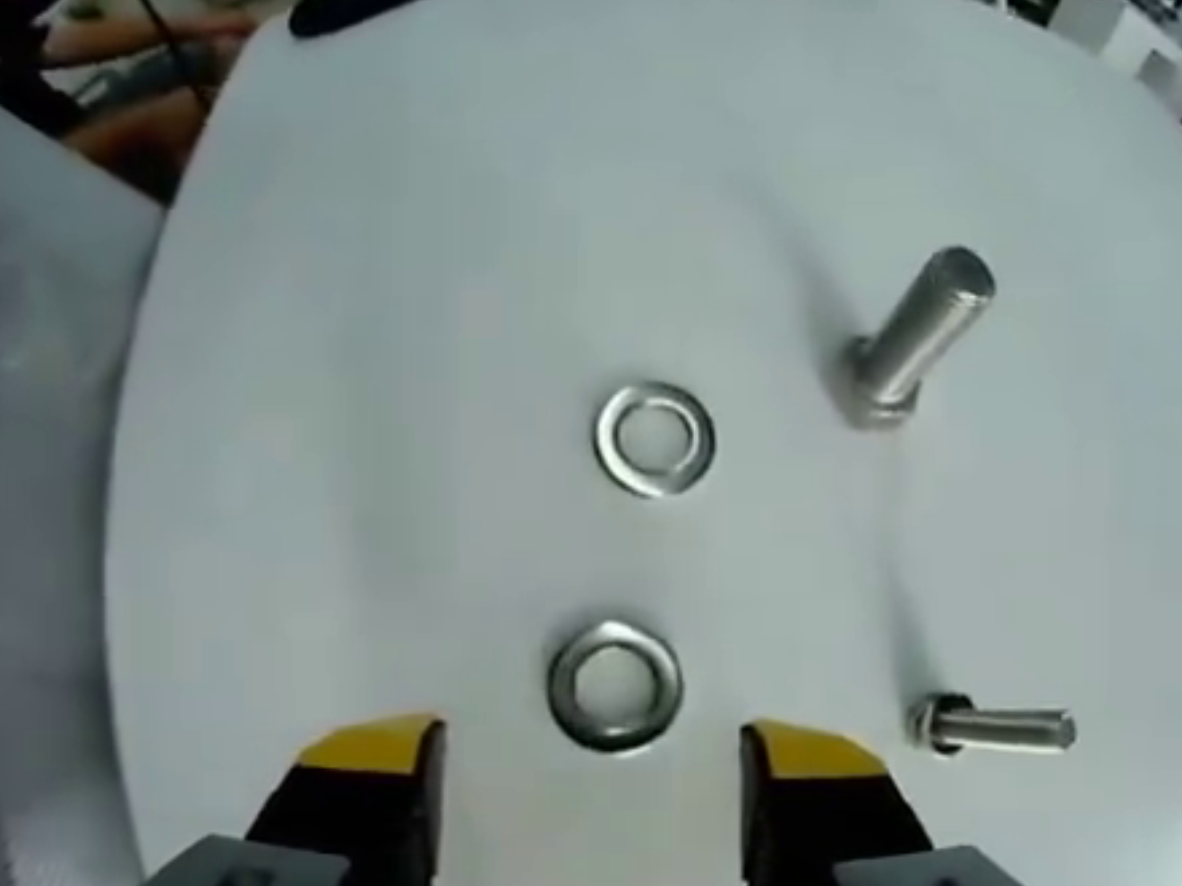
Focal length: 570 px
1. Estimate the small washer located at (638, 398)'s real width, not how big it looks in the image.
~3.6 cm
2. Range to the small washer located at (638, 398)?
~16.9 cm
